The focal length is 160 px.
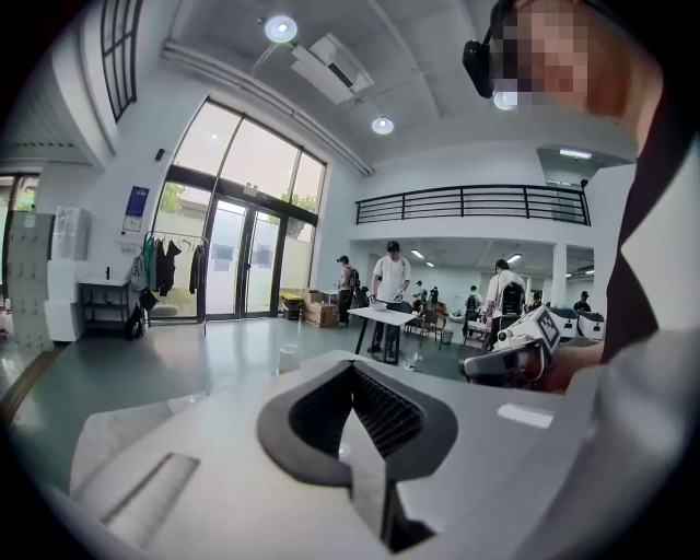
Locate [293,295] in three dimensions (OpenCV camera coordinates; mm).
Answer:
(-1280, 386, 3698)

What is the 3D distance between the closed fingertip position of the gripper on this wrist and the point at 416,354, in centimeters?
282.3

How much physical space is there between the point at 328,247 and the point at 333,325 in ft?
6.485

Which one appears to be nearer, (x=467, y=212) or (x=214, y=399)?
(x=214, y=399)

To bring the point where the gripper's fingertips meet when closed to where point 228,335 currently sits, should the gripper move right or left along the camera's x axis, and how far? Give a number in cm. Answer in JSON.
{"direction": "left", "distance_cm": 192.5}

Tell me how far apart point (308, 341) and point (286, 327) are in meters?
0.732

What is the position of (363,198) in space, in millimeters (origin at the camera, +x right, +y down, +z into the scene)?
(455, -2514, 4819)

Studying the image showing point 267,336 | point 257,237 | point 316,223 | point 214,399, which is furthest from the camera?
point 316,223

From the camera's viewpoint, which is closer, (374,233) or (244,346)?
(244,346)

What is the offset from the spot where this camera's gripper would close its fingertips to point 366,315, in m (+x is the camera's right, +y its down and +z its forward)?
(0.198, 0.367, 1.758)

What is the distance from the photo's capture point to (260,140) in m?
2.721

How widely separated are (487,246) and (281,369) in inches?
194.08

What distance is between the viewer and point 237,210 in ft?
8.873

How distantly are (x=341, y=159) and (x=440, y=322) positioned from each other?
490.6 cm

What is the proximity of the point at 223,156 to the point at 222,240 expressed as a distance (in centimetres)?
160.8

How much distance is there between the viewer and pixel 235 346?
196.1 cm

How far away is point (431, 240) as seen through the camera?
372.3cm

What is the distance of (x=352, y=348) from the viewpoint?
8.373ft

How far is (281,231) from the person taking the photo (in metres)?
3.464

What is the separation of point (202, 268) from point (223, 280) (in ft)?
1.813

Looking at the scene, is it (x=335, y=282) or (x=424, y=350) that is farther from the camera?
(x=335, y=282)

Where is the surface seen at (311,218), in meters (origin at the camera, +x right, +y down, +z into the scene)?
(-0.966, -1.563, 4.020)

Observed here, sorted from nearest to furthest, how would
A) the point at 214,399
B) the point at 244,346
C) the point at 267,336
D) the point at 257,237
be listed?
the point at 214,399 → the point at 244,346 → the point at 267,336 → the point at 257,237

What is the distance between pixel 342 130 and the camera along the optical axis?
383.6cm

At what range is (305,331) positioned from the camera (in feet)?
9.801

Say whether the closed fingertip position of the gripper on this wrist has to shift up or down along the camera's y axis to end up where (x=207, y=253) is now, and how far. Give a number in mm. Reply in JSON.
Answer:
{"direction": "up", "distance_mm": 506}

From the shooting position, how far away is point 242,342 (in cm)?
208.8
